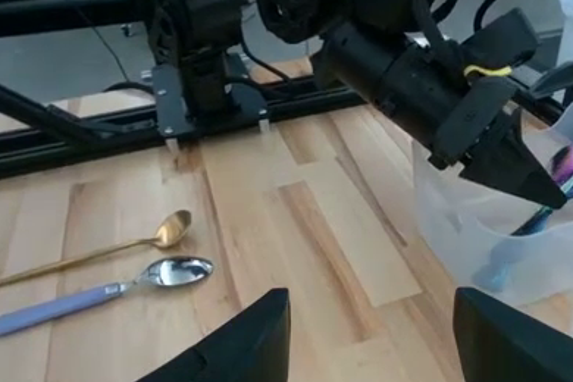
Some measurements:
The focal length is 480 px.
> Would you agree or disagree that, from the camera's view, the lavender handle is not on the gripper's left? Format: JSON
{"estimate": "disagree"}
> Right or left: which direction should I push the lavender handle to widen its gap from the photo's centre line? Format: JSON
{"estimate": "left"}
